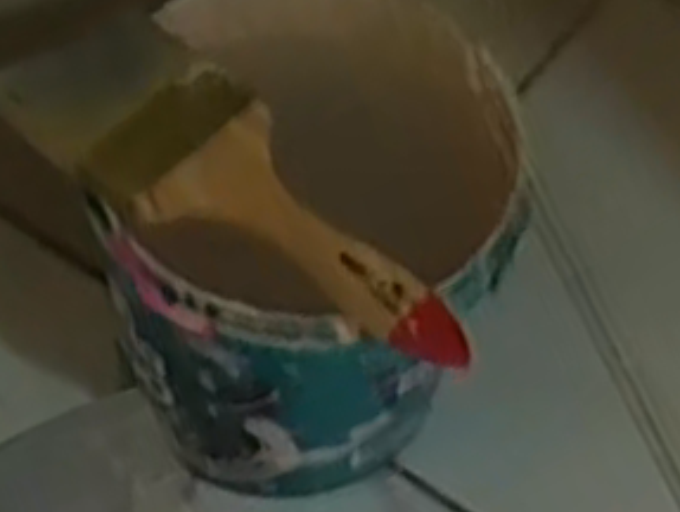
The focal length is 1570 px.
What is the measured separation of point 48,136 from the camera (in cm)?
56.9

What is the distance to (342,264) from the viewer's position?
21.39 inches

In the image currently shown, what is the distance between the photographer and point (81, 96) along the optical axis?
1.882 ft

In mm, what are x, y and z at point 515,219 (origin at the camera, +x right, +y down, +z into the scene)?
(63, -13, 576)

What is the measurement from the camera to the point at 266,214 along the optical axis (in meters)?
0.548

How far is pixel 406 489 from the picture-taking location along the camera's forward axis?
696 millimetres

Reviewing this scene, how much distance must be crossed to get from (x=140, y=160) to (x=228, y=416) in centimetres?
11.9

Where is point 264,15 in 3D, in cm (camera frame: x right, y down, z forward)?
(-3.1, -9.7, 64.6)

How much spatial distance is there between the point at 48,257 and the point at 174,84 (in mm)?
191

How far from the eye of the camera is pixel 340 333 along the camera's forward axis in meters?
0.548

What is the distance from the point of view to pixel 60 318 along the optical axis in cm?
72.8

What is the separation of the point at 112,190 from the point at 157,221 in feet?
0.073

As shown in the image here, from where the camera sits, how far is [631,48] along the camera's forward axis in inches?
33.13

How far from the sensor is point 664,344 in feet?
2.480

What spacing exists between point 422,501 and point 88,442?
1.050ft

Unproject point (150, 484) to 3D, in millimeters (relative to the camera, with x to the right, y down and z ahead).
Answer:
(-48, 58, 392)
